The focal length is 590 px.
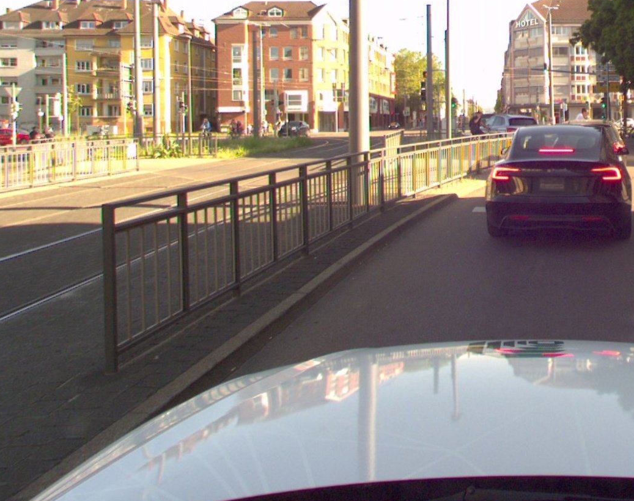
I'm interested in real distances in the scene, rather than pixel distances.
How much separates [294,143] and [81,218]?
24258mm

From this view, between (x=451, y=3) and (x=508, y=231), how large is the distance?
7.00m

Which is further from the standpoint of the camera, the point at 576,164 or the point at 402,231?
the point at 402,231

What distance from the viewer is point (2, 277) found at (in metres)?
6.94

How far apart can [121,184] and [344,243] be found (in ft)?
34.0

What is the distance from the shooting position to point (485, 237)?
7.20m

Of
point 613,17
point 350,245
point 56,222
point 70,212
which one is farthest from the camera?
point 613,17

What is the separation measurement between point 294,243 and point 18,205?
7852 mm

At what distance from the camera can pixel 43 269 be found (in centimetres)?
713

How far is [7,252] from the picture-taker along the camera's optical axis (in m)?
8.22

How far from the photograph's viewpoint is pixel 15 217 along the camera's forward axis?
37.0ft

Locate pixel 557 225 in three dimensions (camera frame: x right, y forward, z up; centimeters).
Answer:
(271, 647, 20)

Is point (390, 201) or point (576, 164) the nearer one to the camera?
point (576, 164)

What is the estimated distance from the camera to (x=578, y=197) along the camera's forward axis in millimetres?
6398

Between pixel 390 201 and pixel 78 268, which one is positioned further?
pixel 390 201

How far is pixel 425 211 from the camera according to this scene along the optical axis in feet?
30.3

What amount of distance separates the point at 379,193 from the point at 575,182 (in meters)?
3.37

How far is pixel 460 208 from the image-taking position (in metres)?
9.73

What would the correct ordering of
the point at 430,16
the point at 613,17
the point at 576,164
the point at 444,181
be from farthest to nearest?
the point at 613,17, the point at 430,16, the point at 444,181, the point at 576,164

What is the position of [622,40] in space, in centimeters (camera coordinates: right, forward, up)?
(1421, 2447, 943)

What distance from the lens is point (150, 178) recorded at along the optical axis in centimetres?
1683

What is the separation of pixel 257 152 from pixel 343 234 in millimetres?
20858

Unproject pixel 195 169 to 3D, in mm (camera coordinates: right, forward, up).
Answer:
(-3433, 20103, 2537)
